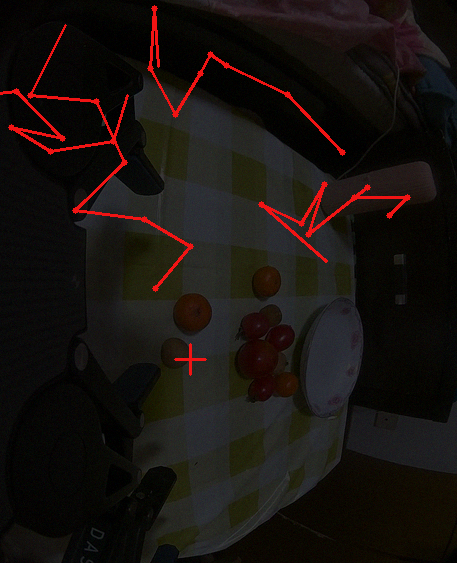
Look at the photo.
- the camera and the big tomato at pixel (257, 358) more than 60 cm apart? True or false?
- False
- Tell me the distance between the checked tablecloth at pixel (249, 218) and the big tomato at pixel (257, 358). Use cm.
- Measured in 3D, the distance from the checked tablecloth at pixel (249, 218) to the big tomato at pixel (257, 358) is 15.3 cm.
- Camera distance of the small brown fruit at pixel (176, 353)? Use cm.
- From where the picture was taken, the small brown fruit at pixel (176, 353) is about 21.3 cm away.
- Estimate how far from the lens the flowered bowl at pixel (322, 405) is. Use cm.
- The flowered bowl at pixel (322, 405) lies at roughly 35.2 cm from the camera.
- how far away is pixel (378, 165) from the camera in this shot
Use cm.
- Pixel (378, 165) is at a depth of 41.8 cm.
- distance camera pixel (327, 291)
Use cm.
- From the viewpoint of this photo, pixel (327, 291) is 39.5 cm away.
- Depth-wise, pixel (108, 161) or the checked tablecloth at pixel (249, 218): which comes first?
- From the camera's viewpoint, the closer of pixel (108, 161) and the checked tablecloth at pixel (249, 218) is pixel (108, 161).
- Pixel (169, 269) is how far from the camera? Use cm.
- Pixel (169, 269) sits 23.0 cm from the camera.
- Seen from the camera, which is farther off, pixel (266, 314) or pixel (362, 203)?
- Comparing pixel (362, 203) and pixel (266, 314), the more distant object is pixel (362, 203).
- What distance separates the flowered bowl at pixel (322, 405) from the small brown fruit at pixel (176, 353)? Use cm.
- Straight-line distance, the flowered bowl at pixel (322, 405) to the small brown fruit at pixel (176, 353): 27.4 cm.
